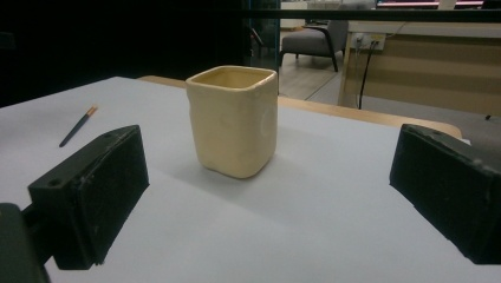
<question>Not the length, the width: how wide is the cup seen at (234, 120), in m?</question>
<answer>approx. 0.10 m</answer>
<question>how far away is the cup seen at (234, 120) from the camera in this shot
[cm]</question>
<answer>approx. 26 cm</answer>
